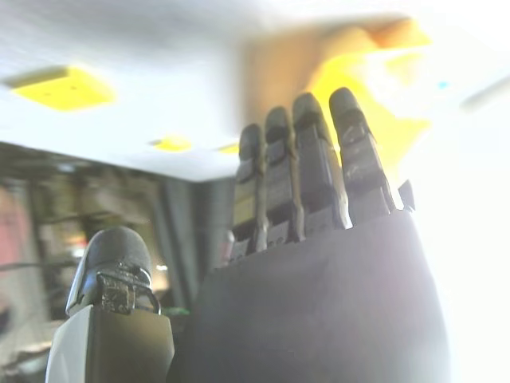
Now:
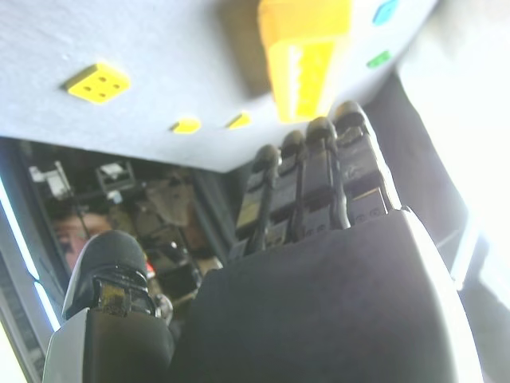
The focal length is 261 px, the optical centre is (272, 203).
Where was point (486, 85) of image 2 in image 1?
[488, 184]
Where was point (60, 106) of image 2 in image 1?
[1, 103]
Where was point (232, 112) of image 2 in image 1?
[229, 140]
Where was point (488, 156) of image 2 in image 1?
[469, 249]
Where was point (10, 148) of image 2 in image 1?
out of view
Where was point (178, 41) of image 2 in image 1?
[195, 67]
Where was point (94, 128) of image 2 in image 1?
[48, 131]
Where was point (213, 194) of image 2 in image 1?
[178, 198]
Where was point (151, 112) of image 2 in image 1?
[133, 126]
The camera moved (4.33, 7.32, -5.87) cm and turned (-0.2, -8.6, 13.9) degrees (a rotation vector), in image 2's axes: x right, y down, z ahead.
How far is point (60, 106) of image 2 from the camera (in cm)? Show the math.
Same point in image 1: (1, 103)
Lens distortion: too large to triangulate
Depth by eye ≈ 26.6 cm
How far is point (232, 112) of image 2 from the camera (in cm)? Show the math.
Same point in image 1: (229, 140)
Lens distortion: small
Corrected for the turn = (229, 140) rotated by (0.2, 8.6, -13.9) degrees = (254, 147)
Disparity in y = 147 - 112 = 35 px
Pixels from centre = 147 - 203 = -56 px
Depth = (focal length × move down - pixels from centre × move ahead) / disparity = (261 × 7.32 - (-56) × (-5.87)) / 35 = (1910.52 - 328.72) / 35 = 1581.8 / 35 = 45.2 cm
